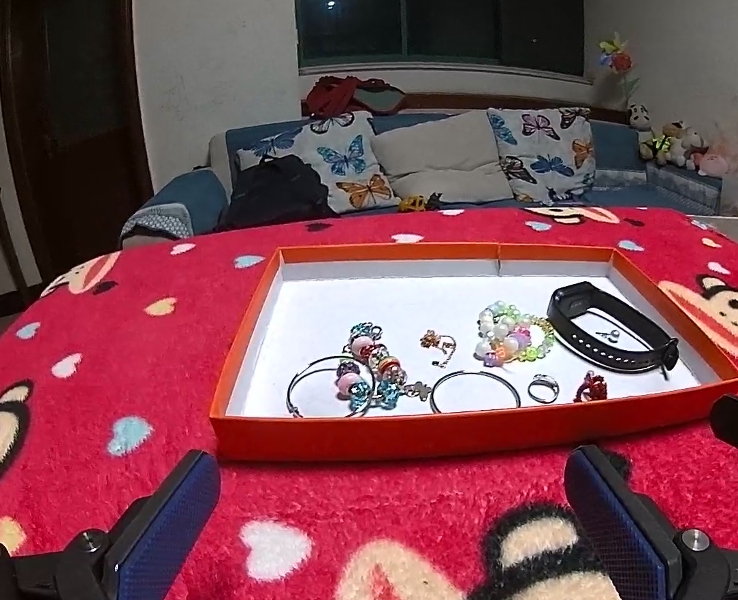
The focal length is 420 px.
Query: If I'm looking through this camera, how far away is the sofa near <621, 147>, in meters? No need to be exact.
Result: Looks like 1.95 meters.
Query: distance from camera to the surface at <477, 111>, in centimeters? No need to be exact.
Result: The surface at <477, 111> sits about 181 centimeters away.
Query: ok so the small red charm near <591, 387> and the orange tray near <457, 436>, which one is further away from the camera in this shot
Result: It would be the small red charm.
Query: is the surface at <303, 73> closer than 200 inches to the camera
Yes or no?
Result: Yes
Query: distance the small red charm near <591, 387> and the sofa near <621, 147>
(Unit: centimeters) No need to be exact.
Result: Close to 236 centimeters.
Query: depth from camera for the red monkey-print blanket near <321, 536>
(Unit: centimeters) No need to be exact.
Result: The red monkey-print blanket near <321, 536> sits about 15 centimeters away.
